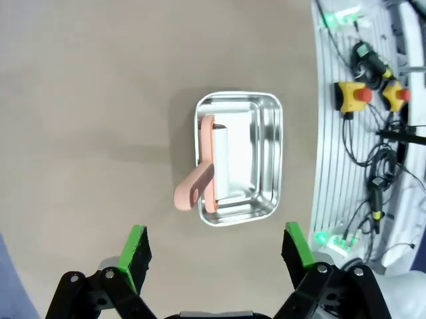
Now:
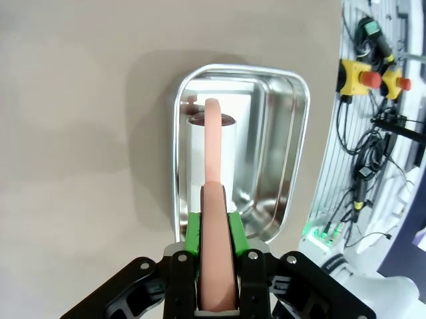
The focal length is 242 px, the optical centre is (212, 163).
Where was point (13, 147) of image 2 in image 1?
[94, 146]
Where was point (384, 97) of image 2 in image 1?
[389, 111]
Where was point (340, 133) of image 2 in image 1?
[348, 147]
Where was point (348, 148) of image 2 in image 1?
[358, 161]
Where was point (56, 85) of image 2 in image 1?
[124, 109]
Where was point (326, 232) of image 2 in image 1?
[345, 239]
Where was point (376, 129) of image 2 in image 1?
[385, 141]
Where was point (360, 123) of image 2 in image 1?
[368, 137]
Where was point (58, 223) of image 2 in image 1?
[119, 200]
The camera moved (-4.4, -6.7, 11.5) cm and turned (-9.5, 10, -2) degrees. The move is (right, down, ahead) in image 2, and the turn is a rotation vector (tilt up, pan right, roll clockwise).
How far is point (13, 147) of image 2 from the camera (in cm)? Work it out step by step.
In image 1: (94, 146)
Lens distortion: too large to triangulate
Depth: about 16.0 cm
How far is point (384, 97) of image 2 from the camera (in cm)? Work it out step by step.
In image 1: (389, 111)
Lens distortion: too large to triangulate
Depth: about 61.0 cm
